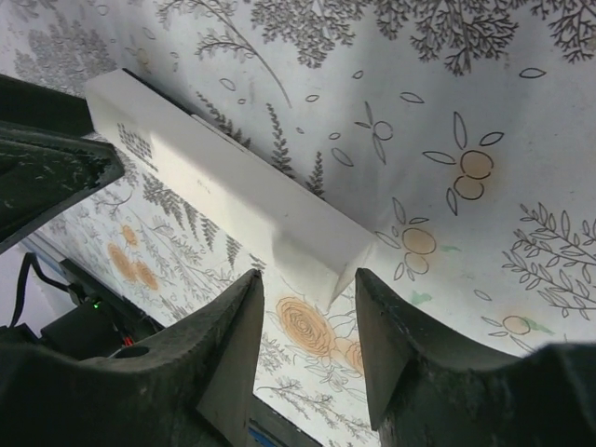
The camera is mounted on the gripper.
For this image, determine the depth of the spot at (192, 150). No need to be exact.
17 cm.
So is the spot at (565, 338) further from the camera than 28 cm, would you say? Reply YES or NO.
NO.
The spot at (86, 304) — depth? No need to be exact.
43 cm.
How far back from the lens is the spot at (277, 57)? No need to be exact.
15 cm.
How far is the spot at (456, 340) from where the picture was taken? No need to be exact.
8 cm.
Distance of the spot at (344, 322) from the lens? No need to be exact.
19 cm.
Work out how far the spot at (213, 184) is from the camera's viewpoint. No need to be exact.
16 cm.
